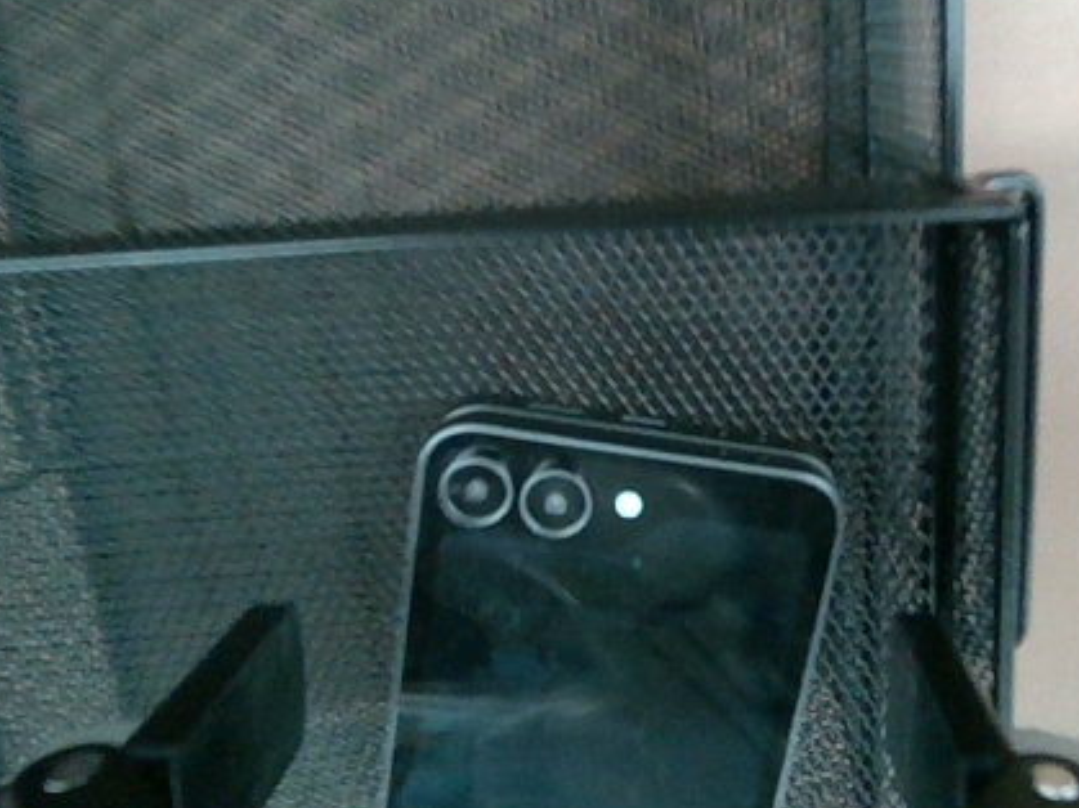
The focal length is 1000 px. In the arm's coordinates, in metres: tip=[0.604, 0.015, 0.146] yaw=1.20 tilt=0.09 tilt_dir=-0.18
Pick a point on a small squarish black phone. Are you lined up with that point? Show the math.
Small squarish black phone: at (616, 670)
Going straight down, the gripper lands at: (608, 583)
Error right in the image ≈ 0.001 m
Error up in the image ≈ -0.018 m
Image right, in the arm's axes = (cos(yaw), sin(yaw)) = (cos(1.20), sin(1.20)) = (0.362, 0.932)
Image up, in the arm's axes = (-sin(yaw), cos(yaw)) = (-0.932, 0.362)
Move = error right × image right + error up × image up = 0.001 × (0.362, 0.932) + (-0.018) × (-0.932, 0.362) = (0.017, -0.006) m
Target = tip + move = (0.604, 0.015) + (0.017, -0.006) = (0.621, 0.009) m
Length of the move = √(0.017² + (-0.006)²) = 0.018 m
Lined up (within 0.02 m)? 0.018 < 0.02, so yes
